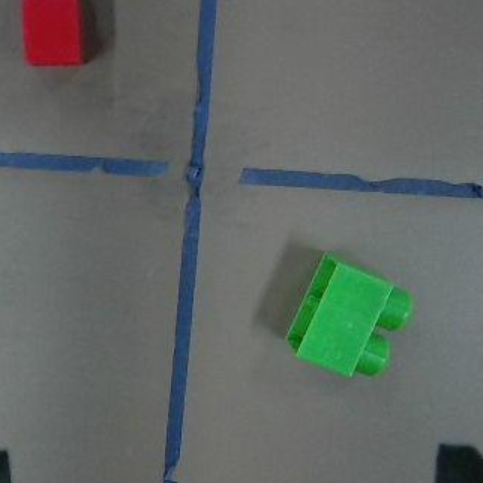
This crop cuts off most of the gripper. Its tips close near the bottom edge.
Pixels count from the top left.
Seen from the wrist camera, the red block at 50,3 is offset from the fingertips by 78 millimeters left.
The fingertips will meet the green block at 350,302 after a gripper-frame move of 96 millimeters right, 24 millimeters down and 257 millimeters forward.
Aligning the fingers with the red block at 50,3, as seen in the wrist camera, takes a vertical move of 148 millimeters up.
